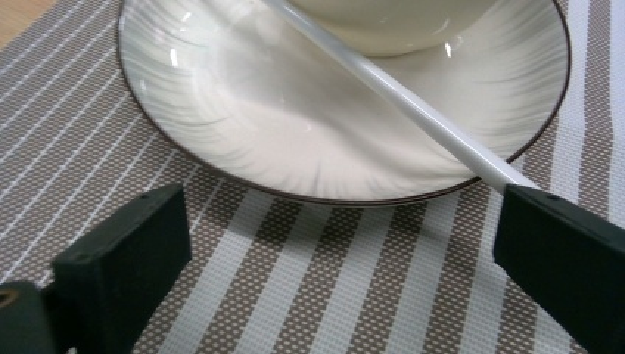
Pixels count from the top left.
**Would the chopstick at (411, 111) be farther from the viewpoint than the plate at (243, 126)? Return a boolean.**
false

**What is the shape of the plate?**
The plate is round.

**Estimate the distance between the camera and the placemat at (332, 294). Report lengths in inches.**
4.4 inches

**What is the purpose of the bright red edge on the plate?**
The plate's edge is dark brown, not red.

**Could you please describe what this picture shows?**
The picture shows a pale plate with a dark rim on a striped woven mat, with a cream vessel on the plate, a thin white stick lying across it, and dark gripper fingers at the edges.

